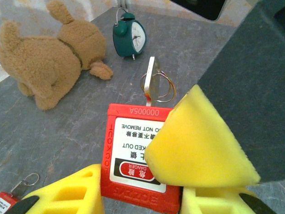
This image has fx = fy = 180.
The key seen at (152, 75) or point (69, 65): which one is farther away from the camera? Tell me briefly.
point (69, 65)

So how far away from us is point (63, 182) in this picture? Tell me briefly.
7.0 cm, roughly.

Give the depth of point (281, 195) relative to the camera. Answer in a sentence.
The camera is 23.6 cm from point (281, 195).

Next: depth of point (118, 149) minus depth of point (240, 133). Tell me briefly.
Around 3.3 cm, I think.

Find the distance between the red padlock seen at (134, 152) and the camera. Tell me briefly.
Roughly 8.3 cm.

What depth would a depth sensor at the camera report for point (149, 113)? Tell me briefly.
Depth: 8.5 cm.

